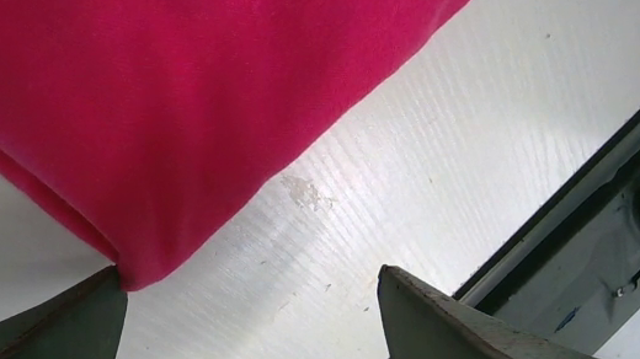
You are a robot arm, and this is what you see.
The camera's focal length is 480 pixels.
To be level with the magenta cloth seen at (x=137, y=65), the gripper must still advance 2.0 cm.
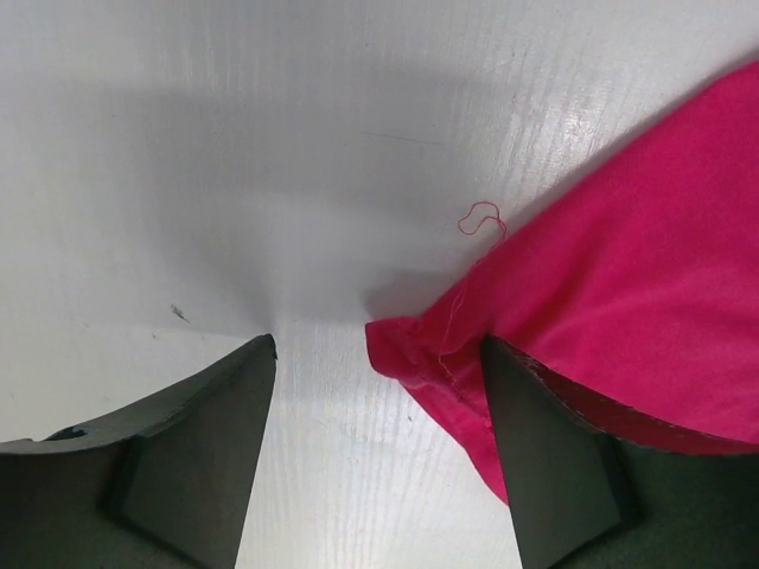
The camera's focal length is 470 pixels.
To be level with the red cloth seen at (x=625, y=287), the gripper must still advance 0.9 cm.
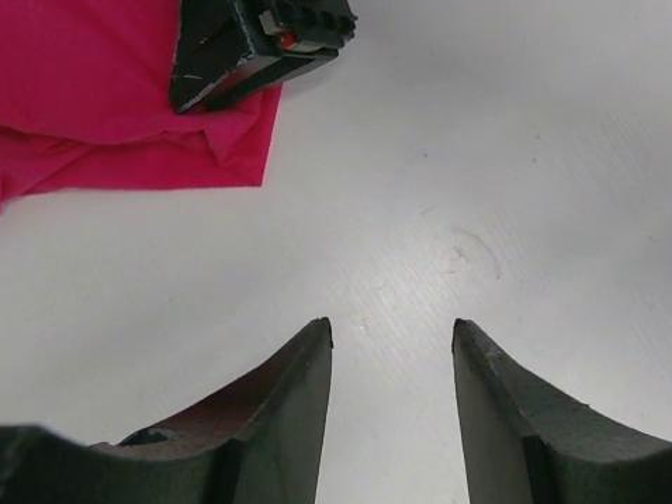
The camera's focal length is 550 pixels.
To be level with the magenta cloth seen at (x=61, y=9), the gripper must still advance 21.1 cm.
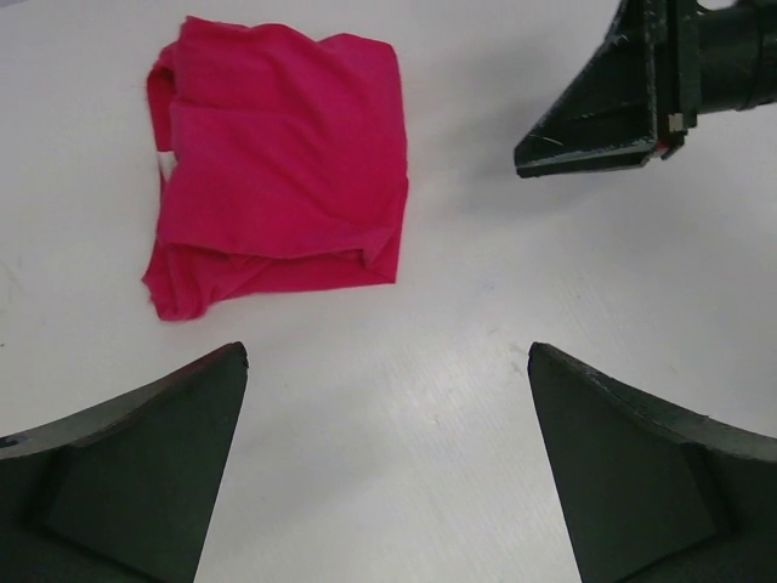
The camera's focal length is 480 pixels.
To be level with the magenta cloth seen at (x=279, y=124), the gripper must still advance 25.4 cm.
